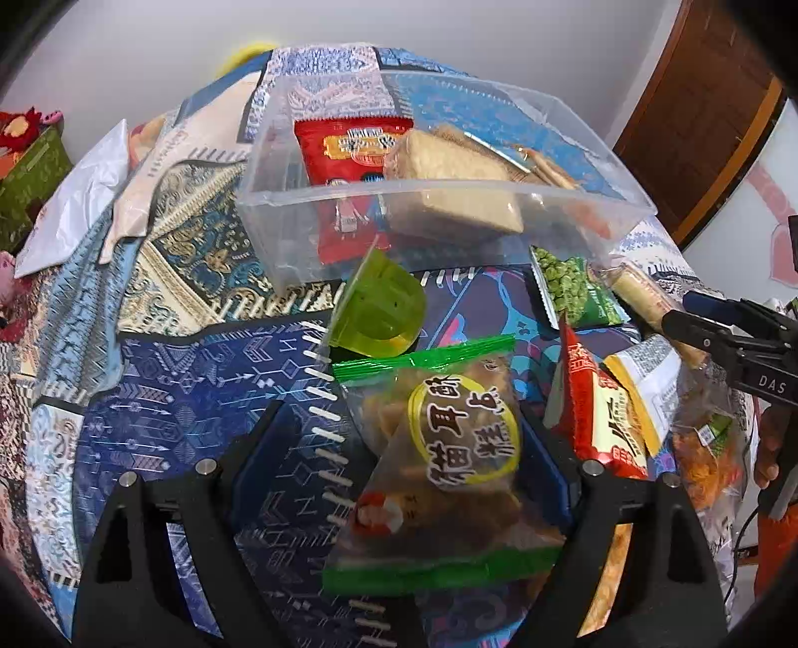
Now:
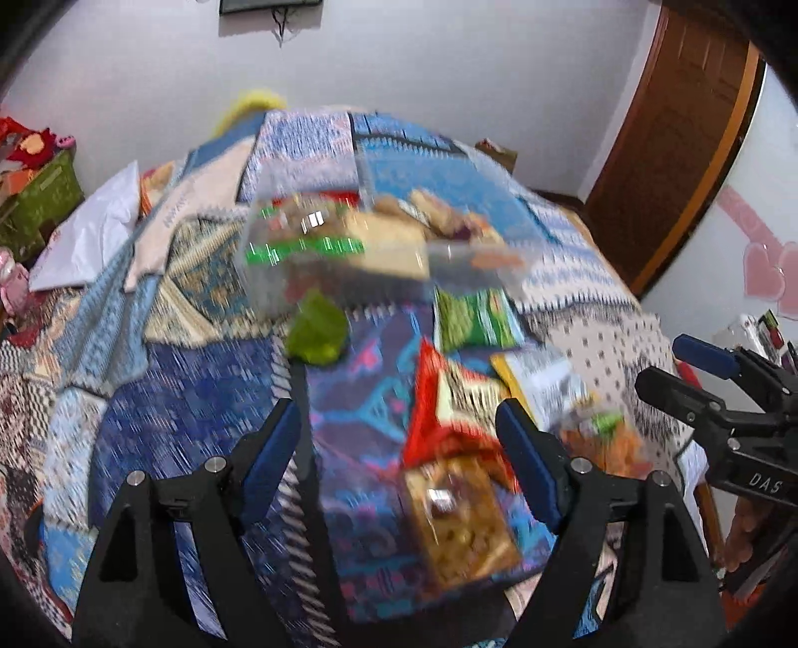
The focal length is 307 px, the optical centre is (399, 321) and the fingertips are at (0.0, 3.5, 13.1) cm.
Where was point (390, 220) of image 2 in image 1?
[462, 149]
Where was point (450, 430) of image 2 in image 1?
[611, 467]
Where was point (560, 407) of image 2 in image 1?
[676, 410]
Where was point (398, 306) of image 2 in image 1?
[478, 271]
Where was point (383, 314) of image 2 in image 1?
[460, 281]
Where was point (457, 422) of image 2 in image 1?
[620, 458]
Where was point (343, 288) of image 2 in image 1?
[403, 244]
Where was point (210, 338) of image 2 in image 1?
[205, 322]
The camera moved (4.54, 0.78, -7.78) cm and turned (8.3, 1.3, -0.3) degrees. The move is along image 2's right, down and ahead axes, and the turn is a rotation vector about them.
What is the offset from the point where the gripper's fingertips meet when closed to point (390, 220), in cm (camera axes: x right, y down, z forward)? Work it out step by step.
Match in image 1: (462, 149)
Lens distortion: too large to triangulate
Depth by eye: about 25.3 cm
Right of the camera: about -0.8 cm
Down from the camera: about -8.7 cm
Offset = (right, down, depth) - fingertips = (-0.8, -8.7, 25.3) - (0.0, 3.5, 13.1) = (-0.8, -12.2, 12.2) cm
Is that point where the fingertips would close? no
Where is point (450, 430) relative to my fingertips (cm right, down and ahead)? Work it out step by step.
Match in image 1: (611, 467)
Lens distortion: too large to triangulate
Depth by eye: about 15.0 cm
Right of the camera: about 2.6 cm
Down from the camera: about 5.6 cm
Offset = (right, down, depth) - fingertips = (2.6, 5.6, 15.0) - (0.0, 3.5, 13.1) = (2.6, 2.1, 1.9) cm
Is that point where the fingertips would close? no
